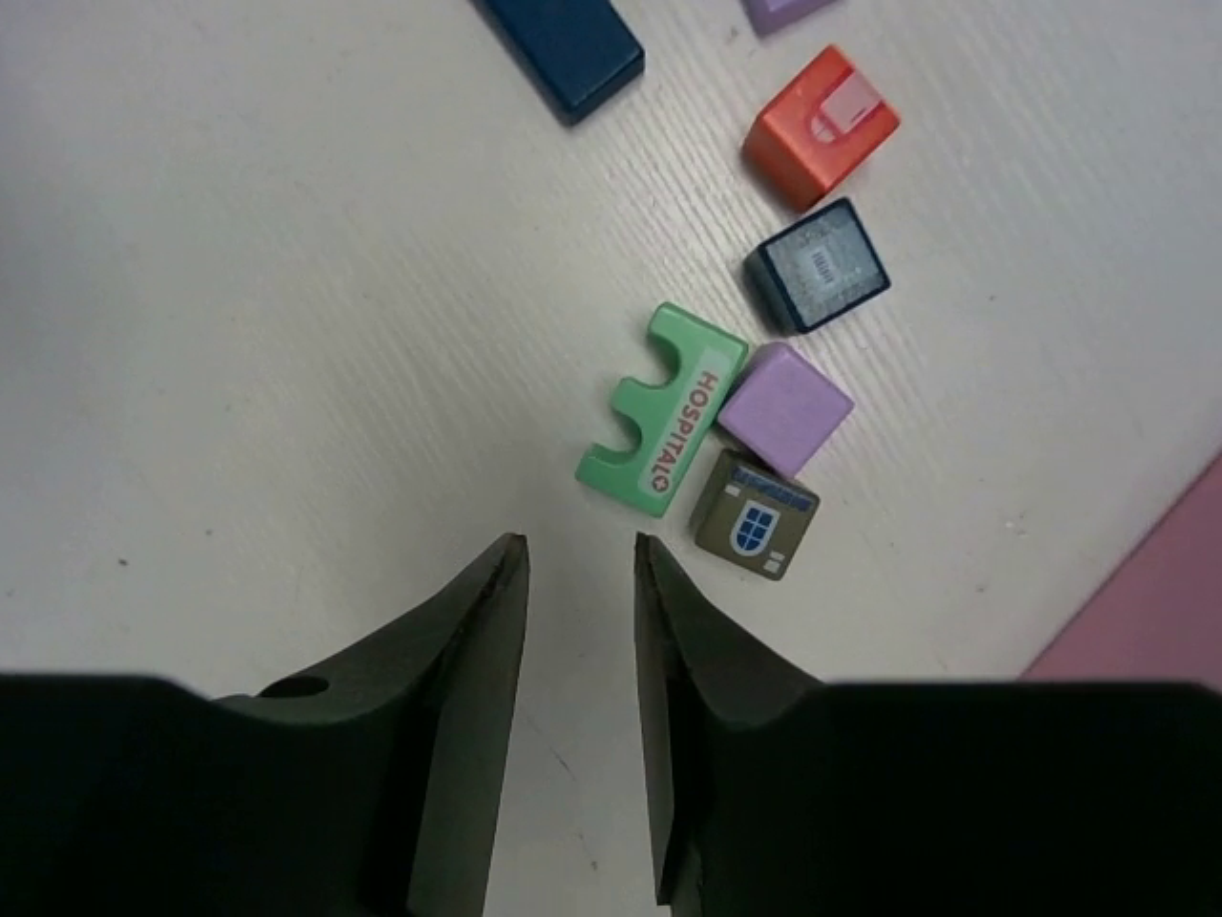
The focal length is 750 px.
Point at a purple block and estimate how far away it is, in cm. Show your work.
Location: (787, 409)
Opposite edges: (748, 446), (815, 369)
Span in the image = sqrt((815 - 748)^2 + (446 - 369)^2) = 102 px
Physical span: about 2.9 cm
Depth = focal length * physical span / span in the image = 750 * 2.9 / 102 = 21.3 cm
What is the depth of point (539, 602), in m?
0.263
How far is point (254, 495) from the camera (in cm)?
26.2
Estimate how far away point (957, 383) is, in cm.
24.6
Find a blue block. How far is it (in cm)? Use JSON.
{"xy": [575, 46], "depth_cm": 22.3}
